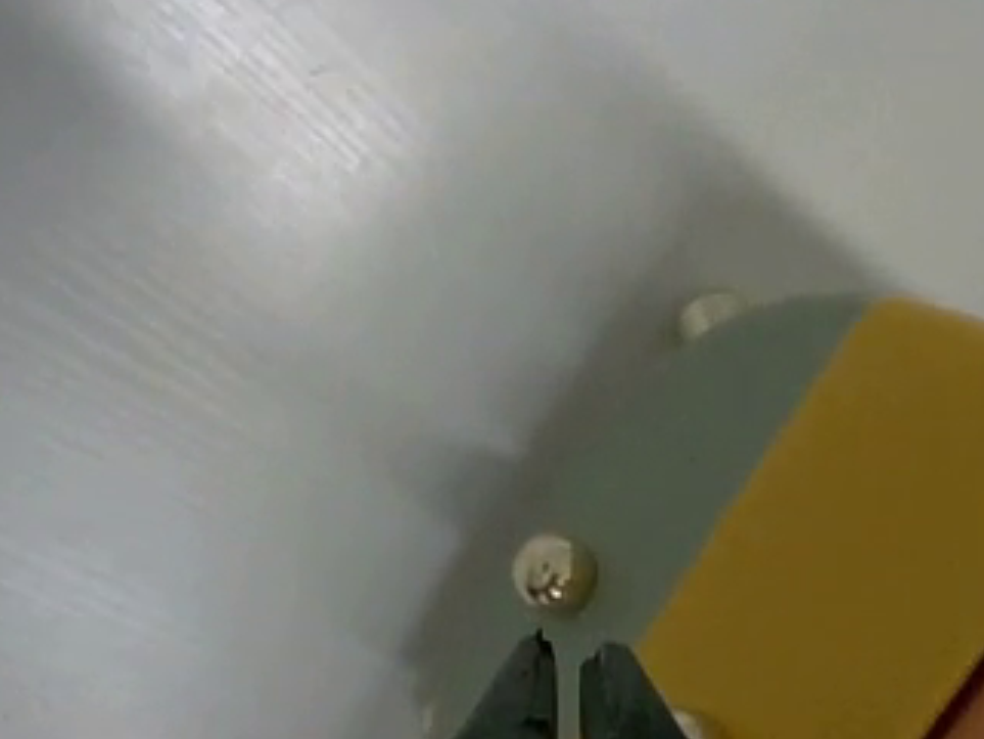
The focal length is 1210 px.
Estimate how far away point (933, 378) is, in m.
0.27
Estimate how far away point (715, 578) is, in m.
0.29
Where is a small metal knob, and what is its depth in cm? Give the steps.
Position in the image: (556, 568)
Edge pixels: (513, 576), (596, 576)
Span in the image = 596 − 513 = 83 px
True span ≈ 2.3 cm
Depth = focal length × true span ÷ span in the image = 1210 × 2.3 ÷ 83 = 33.5 cm
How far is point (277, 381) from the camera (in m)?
0.33
